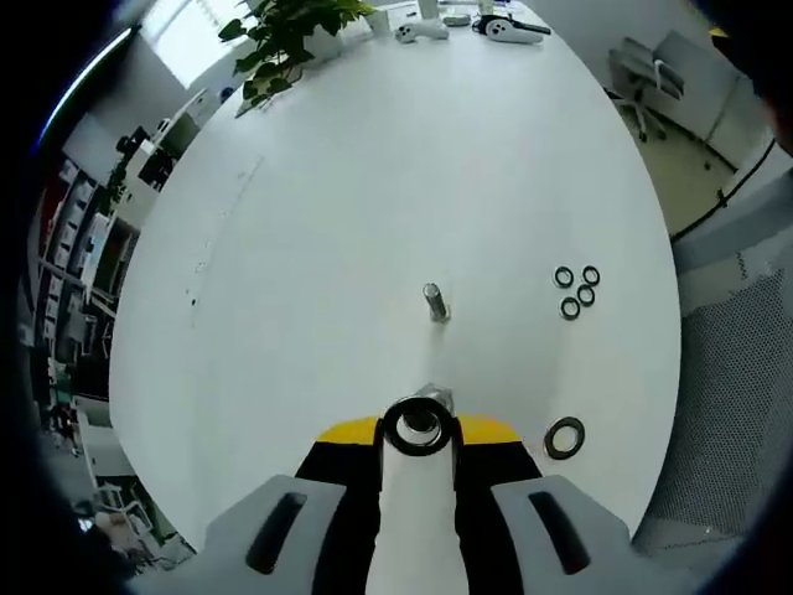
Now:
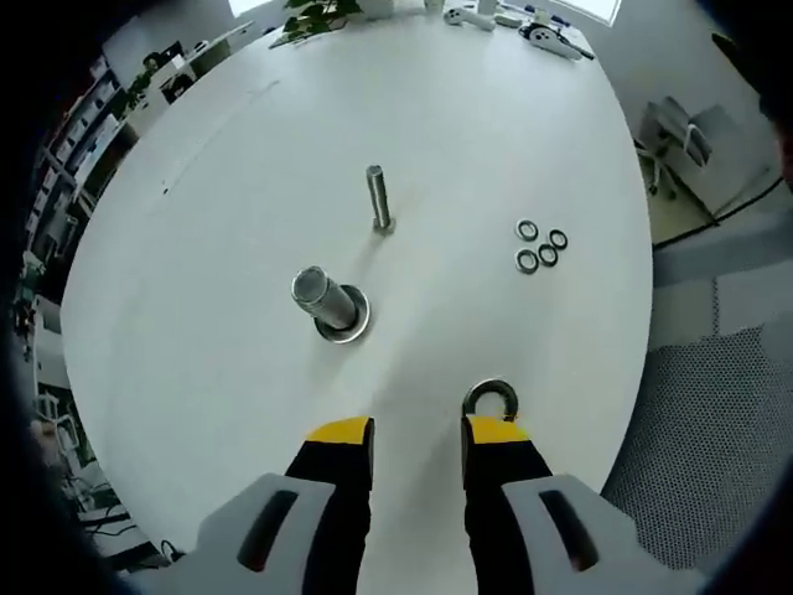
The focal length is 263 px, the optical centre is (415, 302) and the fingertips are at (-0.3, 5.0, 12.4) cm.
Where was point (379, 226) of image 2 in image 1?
[438, 319]
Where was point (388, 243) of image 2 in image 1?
[449, 328]
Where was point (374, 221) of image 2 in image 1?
[432, 315]
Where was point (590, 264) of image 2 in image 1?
[622, 291]
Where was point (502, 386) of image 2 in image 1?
[571, 421]
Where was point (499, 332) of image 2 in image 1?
[560, 380]
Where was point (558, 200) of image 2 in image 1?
[575, 221]
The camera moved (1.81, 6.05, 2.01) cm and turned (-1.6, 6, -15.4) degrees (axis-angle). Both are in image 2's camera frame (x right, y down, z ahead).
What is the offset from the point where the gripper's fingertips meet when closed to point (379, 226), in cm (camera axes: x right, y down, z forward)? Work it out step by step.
Match in image 1: (438, 319)
Lens distortion: small
Corrected for the turn = (438, 319) rotated by (1.6, -6, 15.4) degrees = (406, 313)
Disparity in y = 313 - 226 = 87 px
Pixels from centre = 313 - 302 = 11 px
Depth = (focal length · move down - pixels from centre · move ahead) / disparity = (263 · 6.05 - 11 · 2.01) / 87 = (1591.15 - 22.11) / 87 = 1569.04 / 87 = 18.0 cm
Right of the camera ≈ -2.6 cm
Down from the camera ≈ -5.4 cm
Offset = (right, down, depth) - fingertips = (-2.6, -5.4, 18.0) - (-0.3, 5.0, 12.4) = (-2.3, -10.4, 5.6) cm
Is that point where the fingertips would close? no
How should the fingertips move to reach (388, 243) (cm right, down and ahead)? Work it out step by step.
Match in image 1: (449, 328)
Lens distortion: small
Corrected for the turn = (449, 328) rotated by (1.6, -6, 15.4) degrees = (414, 325)
Disparity in y = 325 - 243 = 82 px
Pixels from centre = 325 - 302 = 23 px
Depth = (focal length · move down - pixels from centre · move ahead) / disparity = (263 · 6.05 - 23 · 2.01) / 82 = (1591.15 - 46.23) / 82 = 1544.92 / 82 = 18.8 cm
Right of the camera = (x - centre x) · depth / focal length = (388 - 415) · 18.8 / 263 = -1.9 cm
Down from the camera = (y - centre y) · depth / focal length = (243 - 302) · 18.8 / 263 = -4.2 cm
Offset = (right, down, depth) - fingertips = (-1.9, -4.2, 18.8) - (-0.3, 5.0, 12.4) = (-1.6, -9.2, 6.4) cm
Is that point where the fingertips would close? no
